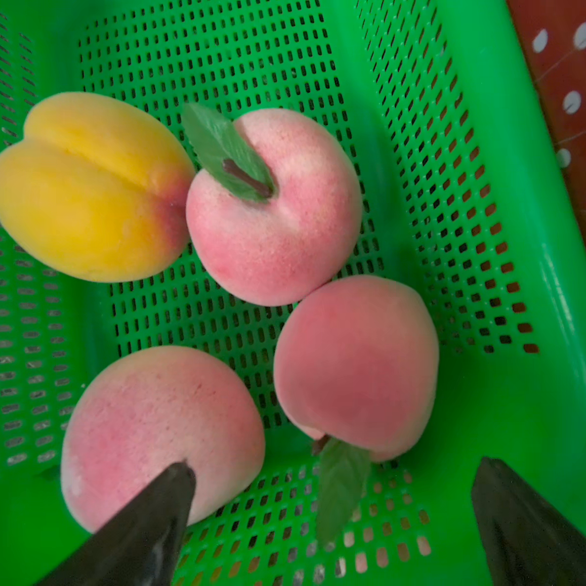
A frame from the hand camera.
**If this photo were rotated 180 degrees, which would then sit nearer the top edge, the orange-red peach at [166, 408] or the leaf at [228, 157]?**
The orange-red peach.

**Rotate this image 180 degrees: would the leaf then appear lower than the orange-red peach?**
Yes.

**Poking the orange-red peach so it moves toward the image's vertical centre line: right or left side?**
Left.

